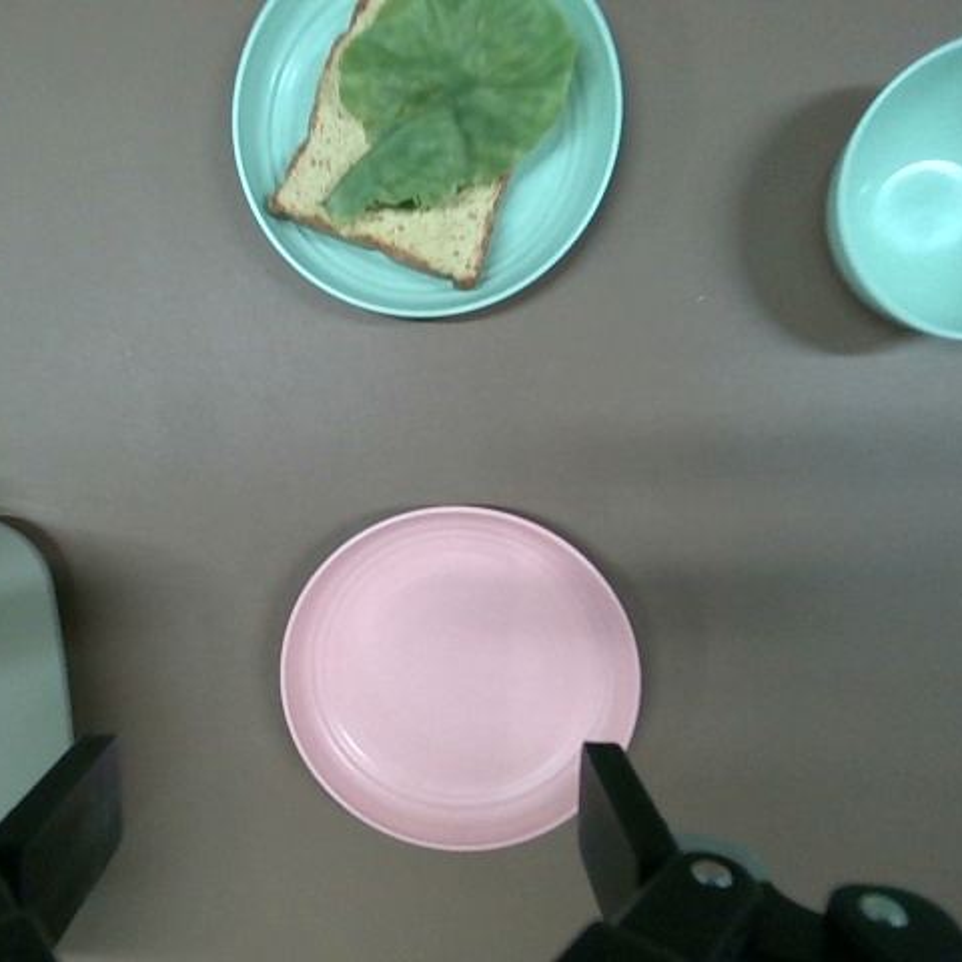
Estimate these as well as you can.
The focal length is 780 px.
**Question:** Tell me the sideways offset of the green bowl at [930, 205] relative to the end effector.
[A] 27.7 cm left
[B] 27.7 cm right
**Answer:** [B]

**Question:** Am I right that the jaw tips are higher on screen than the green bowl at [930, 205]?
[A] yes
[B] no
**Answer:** [B]

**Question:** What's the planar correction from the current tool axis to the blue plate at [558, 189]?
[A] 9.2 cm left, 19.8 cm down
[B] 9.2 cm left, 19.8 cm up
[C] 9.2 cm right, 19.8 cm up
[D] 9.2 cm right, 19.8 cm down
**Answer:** [C]

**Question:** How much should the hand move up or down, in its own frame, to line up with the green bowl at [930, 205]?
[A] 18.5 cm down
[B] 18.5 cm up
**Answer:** [B]

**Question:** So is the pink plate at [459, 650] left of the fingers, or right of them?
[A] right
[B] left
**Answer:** [A]

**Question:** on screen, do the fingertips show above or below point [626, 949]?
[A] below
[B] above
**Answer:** [B]

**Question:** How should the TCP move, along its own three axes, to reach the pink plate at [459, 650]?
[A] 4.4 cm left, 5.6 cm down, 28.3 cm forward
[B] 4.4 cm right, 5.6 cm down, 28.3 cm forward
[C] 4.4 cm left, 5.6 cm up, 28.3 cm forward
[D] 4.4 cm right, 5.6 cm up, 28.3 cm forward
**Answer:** [B]

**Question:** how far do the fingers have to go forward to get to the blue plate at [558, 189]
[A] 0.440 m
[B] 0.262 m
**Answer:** [B]

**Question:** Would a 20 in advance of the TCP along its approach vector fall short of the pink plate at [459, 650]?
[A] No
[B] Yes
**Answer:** [A]

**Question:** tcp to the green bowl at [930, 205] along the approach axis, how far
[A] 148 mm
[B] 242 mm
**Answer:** [B]

